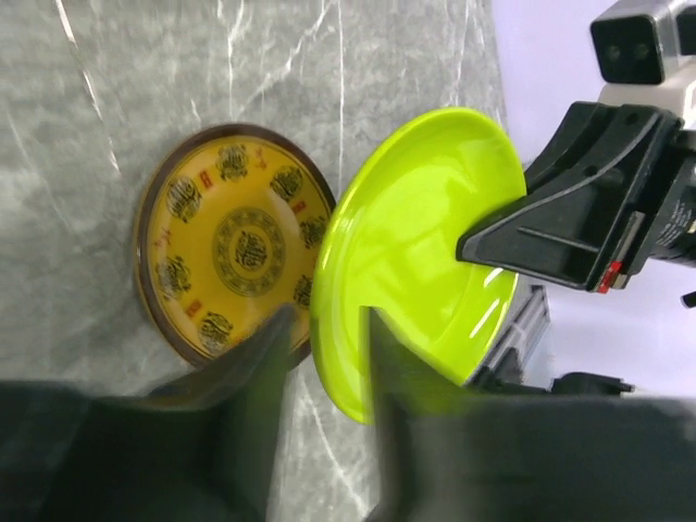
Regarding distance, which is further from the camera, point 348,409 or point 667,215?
point 667,215

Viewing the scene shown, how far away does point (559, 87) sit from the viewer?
2.090ft

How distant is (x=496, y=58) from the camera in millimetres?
623

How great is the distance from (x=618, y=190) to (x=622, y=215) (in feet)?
0.044

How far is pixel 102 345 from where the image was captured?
0.201m

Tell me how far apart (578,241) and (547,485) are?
9.31 inches

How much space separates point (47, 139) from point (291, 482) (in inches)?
9.79

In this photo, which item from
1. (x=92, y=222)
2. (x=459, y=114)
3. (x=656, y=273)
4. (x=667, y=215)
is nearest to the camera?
(x=459, y=114)

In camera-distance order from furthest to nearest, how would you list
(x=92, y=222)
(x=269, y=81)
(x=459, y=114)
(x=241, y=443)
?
(x=269, y=81)
(x=92, y=222)
(x=459, y=114)
(x=241, y=443)

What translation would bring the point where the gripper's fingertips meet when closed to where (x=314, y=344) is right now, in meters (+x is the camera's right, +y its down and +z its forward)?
(-0.006, 0.012, 0.009)

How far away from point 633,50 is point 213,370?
10.94 inches

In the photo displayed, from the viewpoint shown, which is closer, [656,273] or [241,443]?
[241,443]

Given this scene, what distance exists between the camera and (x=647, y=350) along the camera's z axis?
703 millimetres

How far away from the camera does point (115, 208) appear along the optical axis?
20.7cm

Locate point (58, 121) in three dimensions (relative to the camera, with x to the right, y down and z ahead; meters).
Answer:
(-0.129, -0.064, 0.189)

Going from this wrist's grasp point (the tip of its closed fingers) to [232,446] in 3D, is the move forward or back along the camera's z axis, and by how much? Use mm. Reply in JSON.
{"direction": "back", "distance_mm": 87}

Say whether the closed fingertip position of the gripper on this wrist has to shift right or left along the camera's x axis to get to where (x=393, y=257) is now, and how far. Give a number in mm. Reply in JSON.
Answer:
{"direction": "right", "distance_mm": 28}

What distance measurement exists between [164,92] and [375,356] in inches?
7.93

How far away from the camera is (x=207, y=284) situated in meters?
0.240

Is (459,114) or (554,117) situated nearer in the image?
(459,114)

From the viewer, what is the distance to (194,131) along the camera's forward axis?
0.240m

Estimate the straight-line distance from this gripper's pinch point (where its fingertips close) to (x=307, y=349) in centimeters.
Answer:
14.0

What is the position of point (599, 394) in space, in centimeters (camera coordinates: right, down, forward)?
(27.1, 14.0, 45.1)

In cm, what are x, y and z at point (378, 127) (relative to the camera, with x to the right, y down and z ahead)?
(2.9, -12.2, 38.2)

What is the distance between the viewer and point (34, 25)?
0.600 ft

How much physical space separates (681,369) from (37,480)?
0.879 meters

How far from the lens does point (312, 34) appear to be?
0.319m
